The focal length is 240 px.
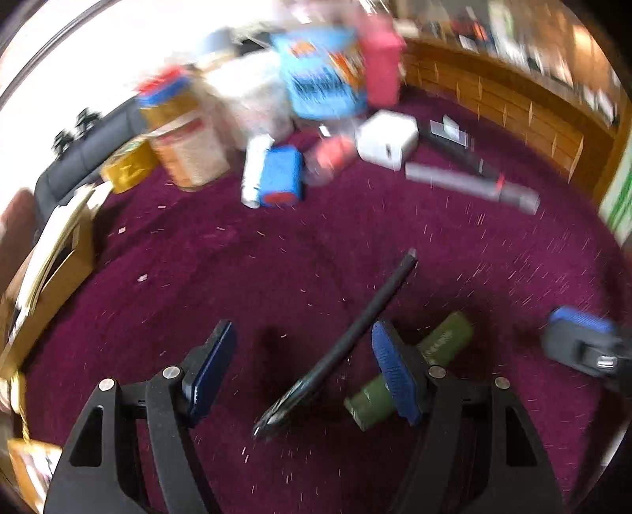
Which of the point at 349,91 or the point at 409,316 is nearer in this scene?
the point at 409,316

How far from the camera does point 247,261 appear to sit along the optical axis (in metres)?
0.171

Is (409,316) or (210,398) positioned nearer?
(210,398)

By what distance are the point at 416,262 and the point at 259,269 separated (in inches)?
4.09

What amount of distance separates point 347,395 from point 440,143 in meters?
0.246

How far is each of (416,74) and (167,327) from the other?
1143 millimetres

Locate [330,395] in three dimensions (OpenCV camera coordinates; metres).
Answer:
(0.013, 0.070, 0.113)

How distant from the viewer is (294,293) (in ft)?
0.492

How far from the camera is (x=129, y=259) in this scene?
0.200m

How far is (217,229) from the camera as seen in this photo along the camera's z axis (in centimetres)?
19.5

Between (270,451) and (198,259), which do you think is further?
(198,259)

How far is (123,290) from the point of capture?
0.179 metres

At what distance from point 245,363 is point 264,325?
2.5 cm

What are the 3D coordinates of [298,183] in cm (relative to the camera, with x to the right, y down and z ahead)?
(-0.5, -6.3, 19.4)

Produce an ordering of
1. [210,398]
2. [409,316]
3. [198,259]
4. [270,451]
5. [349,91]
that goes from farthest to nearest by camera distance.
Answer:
[349,91] → [198,259] → [409,316] → [270,451] → [210,398]

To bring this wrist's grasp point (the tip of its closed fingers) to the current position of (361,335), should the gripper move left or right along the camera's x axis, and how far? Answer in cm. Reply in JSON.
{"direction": "right", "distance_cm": 3.0}

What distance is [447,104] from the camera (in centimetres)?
23.9

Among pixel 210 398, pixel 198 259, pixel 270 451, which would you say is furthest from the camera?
pixel 198 259

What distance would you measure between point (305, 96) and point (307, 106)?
0.013 m

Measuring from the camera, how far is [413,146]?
20.6cm

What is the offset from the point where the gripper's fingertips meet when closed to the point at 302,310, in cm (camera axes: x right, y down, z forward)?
(-0.1, -0.5, 1.2)

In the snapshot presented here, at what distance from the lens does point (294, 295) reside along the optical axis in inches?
5.88

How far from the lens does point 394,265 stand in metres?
0.148

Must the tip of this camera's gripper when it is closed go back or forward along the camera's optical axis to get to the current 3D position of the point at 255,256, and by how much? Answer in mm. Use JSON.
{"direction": "forward", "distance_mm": 41}

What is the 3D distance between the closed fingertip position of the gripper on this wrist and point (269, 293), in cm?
3.5

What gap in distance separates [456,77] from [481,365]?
967 mm

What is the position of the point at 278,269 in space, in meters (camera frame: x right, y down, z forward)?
(-0.017, 0.006, 0.162)
